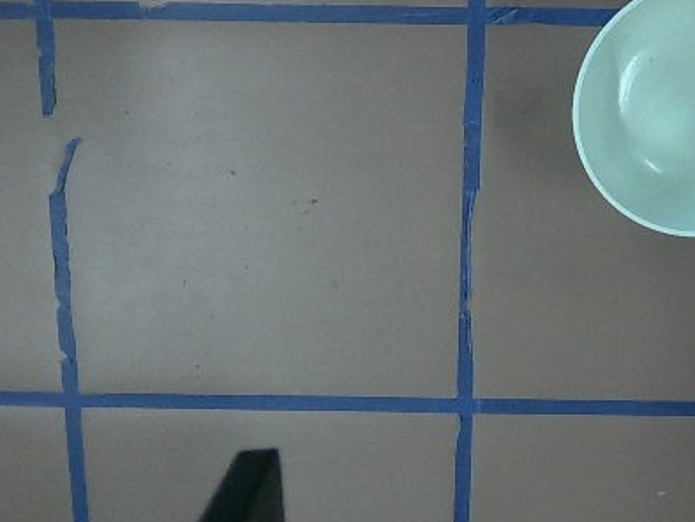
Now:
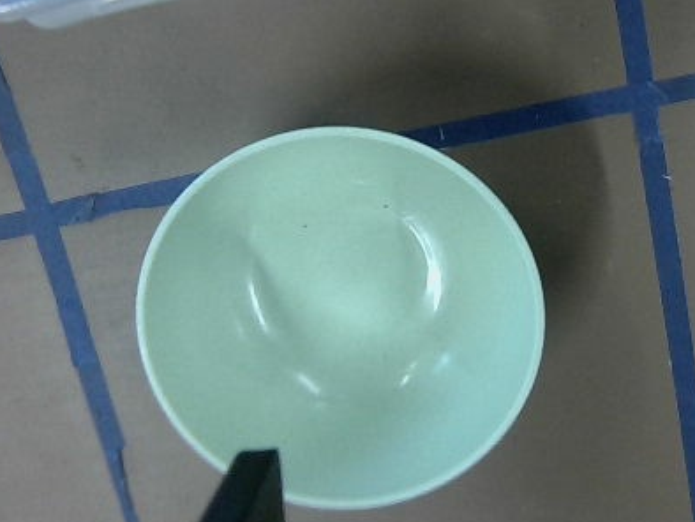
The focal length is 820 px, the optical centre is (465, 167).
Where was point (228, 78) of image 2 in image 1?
out of view
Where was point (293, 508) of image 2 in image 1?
[577, 262]
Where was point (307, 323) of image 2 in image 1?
[631, 128]
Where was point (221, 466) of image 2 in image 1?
[596, 187]
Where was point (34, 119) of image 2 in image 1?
out of view
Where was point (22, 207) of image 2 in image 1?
[466, 5]
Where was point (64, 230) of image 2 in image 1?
[488, 27]
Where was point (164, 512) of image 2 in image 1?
[489, 244]
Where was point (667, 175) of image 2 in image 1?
out of view
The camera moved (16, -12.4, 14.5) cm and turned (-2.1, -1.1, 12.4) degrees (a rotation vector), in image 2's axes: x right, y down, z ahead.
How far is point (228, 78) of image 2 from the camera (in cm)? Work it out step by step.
Match in image 1: out of view, so can't triangulate
Depth by eye ≈ 30.9 cm
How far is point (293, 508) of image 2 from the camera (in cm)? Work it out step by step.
Match in image 1: (577, 262)
Lens distortion: small
Corrected for the turn = (577, 262) rotated by (2.1, 1.1, -12.4) degrees = (607, 204)
Parallax in x = 607 - 293 = 314 px
Pixels from centre = 607 - 465 = 142 px
Depth = (focal length × move right - pixels from centre × move ahead) / parallax = (820 × 16 - 142 × 14.5) / 314 = (13120 - 2059) / 314 = 11061 / 314 = 35.2 cm
